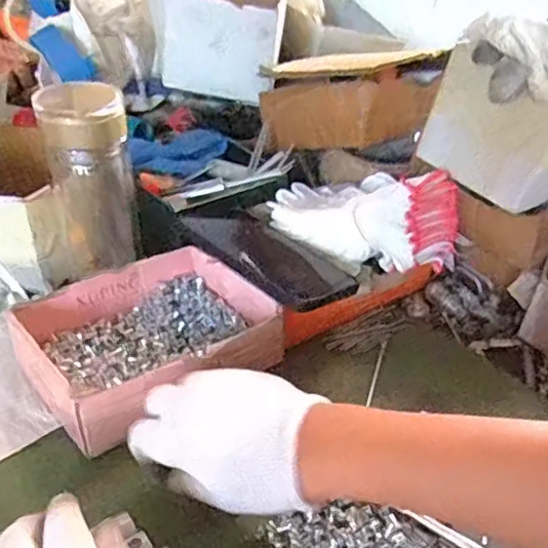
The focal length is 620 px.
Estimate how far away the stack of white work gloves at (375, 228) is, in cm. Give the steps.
Edge pixels: (270, 224), (459, 216)
Real size ≈ 17.5 cm
Size in the image = √((459 − 270)² + (224 − 216)²) = 189 px
Distance from the camera = focal length × real size ÷ size in the image = 620 × 17.5 ÷ 189 = 57.4 cm
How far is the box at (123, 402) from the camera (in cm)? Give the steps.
Edge pixels: (40, 399), (257, 287)
Real size ≈ 19.5 cm
Size in the image = √((257 − 40)² + (399 − 287)²) = 244 px
Distance from the camera = focal length × real size ÷ size in the image = 620 × 19.5 ÷ 244 = 49.5 cm
